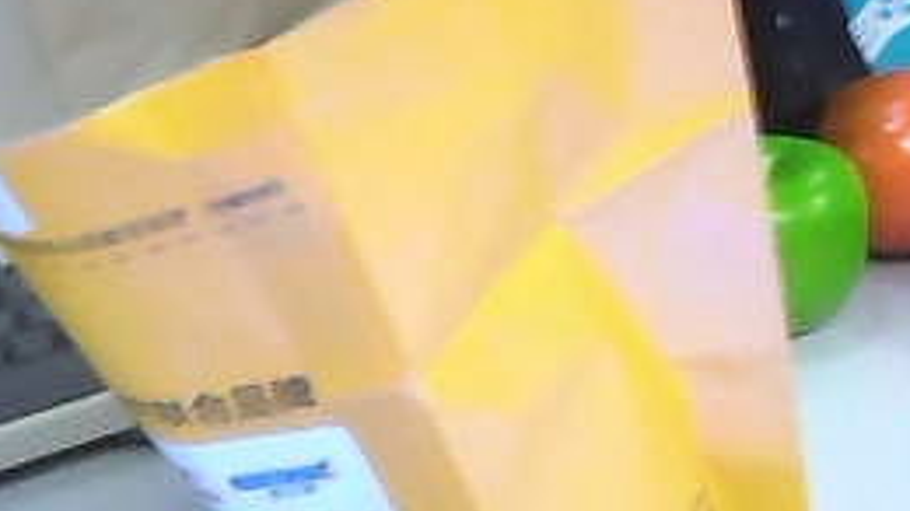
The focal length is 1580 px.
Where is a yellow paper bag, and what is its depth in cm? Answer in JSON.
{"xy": [330, 78], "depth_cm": 25.2}
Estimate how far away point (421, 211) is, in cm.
27.5
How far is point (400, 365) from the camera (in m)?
0.291
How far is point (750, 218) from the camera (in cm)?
32.4
